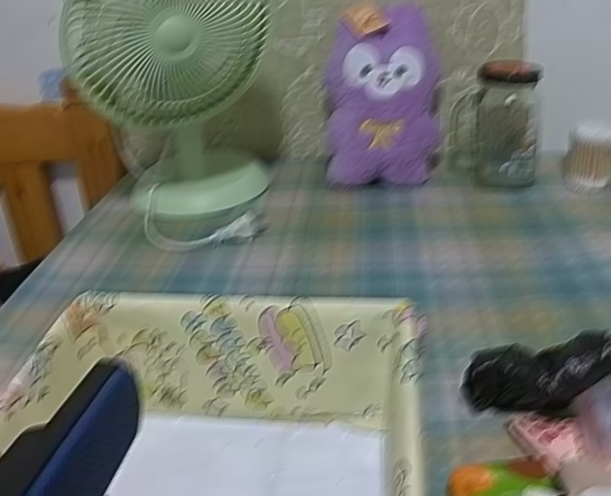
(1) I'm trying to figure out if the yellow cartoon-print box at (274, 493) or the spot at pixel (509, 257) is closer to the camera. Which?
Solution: The yellow cartoon-print box at (274, 493).
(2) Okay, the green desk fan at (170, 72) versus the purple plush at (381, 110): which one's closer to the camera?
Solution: The green desk fan.
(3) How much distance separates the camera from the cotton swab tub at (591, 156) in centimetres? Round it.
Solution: 61 cm.
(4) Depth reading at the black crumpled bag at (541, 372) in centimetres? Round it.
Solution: 32 cm.
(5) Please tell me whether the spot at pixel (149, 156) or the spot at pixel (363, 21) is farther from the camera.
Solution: The spot at pixel (149, 156).
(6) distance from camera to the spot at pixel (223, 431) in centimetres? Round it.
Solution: 34 cm.
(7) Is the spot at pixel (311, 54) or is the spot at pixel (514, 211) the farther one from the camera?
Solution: The spot at pixel (311, 54).
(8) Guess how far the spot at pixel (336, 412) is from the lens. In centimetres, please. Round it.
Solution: 33 cm.
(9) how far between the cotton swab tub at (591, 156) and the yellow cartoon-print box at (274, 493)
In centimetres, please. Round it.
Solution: 53 cm.
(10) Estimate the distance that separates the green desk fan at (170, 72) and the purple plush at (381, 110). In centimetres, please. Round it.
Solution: 24 cm.
